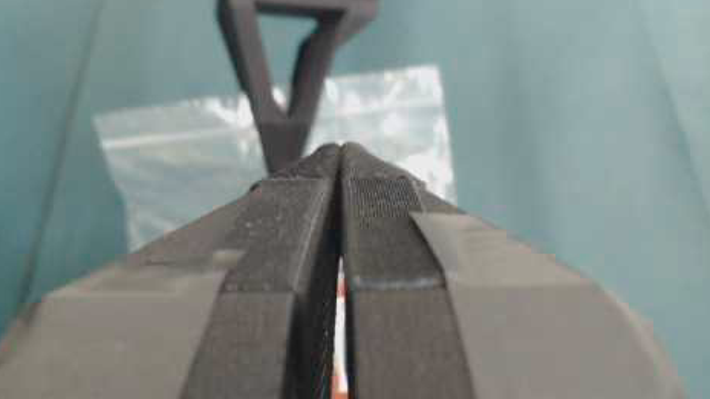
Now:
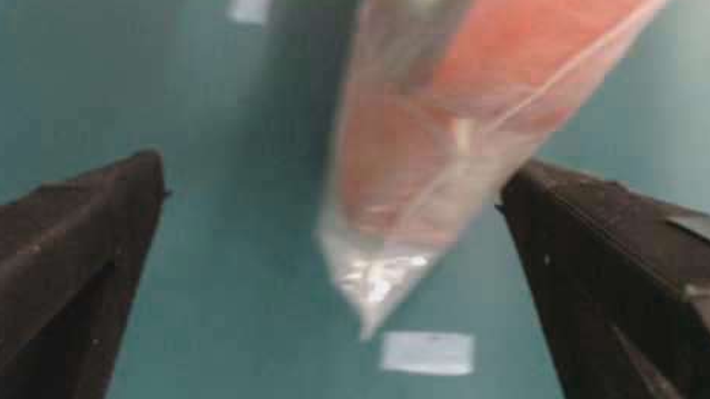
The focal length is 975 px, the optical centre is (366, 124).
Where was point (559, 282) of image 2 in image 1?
on the gripper
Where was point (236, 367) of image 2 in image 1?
out of view
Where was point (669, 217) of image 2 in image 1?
on the gripper
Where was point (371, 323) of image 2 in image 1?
out of view
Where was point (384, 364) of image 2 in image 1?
out of view
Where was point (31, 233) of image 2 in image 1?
on the gripper
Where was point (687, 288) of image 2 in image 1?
on the gripper
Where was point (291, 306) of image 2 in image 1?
out of view
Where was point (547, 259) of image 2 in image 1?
on the gripper
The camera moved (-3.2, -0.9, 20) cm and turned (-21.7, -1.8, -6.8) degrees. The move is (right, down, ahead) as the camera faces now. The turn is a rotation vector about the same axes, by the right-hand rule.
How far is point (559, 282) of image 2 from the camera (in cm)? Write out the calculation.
In image 1: it moves with the camera, so can't triangulate
Depth ≈ 13.6 cm
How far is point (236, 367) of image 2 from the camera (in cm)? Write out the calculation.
In image 1: out of view, so can't triangulate
Depth ≈ 19.4 cm
